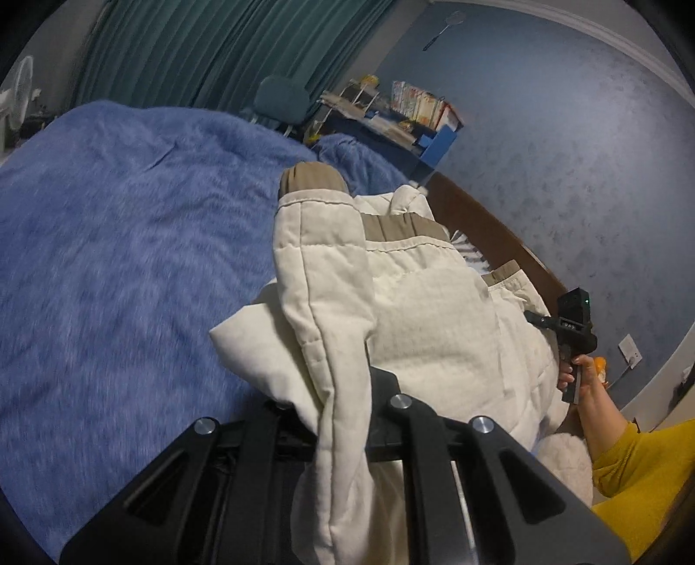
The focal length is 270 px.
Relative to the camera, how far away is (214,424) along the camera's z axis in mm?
68

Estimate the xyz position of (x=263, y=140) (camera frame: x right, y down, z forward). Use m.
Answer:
(-0.264, -0.465, 0.746)

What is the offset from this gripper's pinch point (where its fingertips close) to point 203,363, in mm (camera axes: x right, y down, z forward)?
(-148, 47, 113)

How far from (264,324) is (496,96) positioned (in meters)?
1.942

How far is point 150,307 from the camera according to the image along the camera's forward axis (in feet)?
0.800

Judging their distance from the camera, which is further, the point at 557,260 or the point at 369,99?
the point at 369,99

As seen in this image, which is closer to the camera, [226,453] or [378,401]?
[226,453]

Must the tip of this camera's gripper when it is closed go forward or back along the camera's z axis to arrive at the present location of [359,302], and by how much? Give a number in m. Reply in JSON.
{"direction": "back", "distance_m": 0.031}

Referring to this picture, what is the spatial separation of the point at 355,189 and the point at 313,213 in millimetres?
895

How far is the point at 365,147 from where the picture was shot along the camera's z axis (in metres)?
1.008

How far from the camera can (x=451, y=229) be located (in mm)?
1461

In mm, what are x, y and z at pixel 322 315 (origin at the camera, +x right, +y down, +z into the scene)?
(-8, 10, 90)

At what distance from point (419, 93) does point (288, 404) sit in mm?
1980

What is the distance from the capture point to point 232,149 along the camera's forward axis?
25.74 inches

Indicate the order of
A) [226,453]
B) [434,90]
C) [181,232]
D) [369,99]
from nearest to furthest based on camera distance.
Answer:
1. [226,453]
2. [181,232]
3. [434,90]
4. [369,99]

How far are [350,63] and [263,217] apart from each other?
218.3 cm

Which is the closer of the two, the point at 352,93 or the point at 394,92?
the point at 394,92

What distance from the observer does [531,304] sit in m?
0.380

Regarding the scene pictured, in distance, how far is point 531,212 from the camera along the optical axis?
1143 millimetres

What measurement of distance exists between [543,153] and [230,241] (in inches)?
62.26

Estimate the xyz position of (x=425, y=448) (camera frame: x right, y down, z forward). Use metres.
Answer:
(0.021, 0.044, 0.060)

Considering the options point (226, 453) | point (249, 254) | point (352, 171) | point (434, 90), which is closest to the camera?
point (226, 453)

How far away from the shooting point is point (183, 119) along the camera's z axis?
565mm

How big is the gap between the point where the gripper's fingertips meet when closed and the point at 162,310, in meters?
0.243

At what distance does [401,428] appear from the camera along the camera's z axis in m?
0.075

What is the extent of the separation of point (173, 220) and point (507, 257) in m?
1.428

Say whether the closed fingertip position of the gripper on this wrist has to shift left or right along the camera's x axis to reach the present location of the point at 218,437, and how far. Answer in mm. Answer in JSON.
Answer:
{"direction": "left", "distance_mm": 38}
